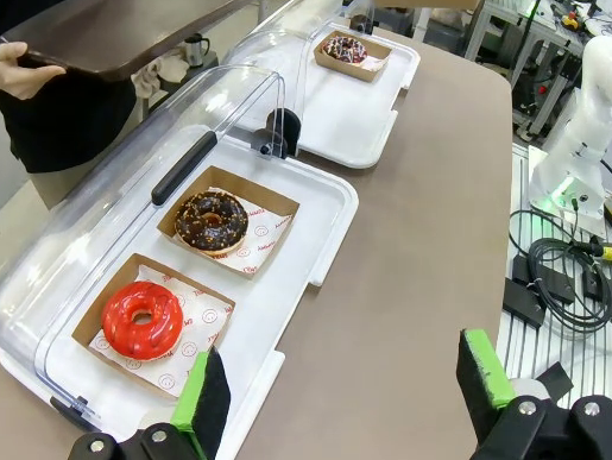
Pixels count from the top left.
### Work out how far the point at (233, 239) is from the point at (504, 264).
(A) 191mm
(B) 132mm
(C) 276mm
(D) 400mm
D

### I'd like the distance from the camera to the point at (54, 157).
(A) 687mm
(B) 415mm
A

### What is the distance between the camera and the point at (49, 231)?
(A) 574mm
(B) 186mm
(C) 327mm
C

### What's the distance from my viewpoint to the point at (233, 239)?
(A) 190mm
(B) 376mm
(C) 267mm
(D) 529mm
D

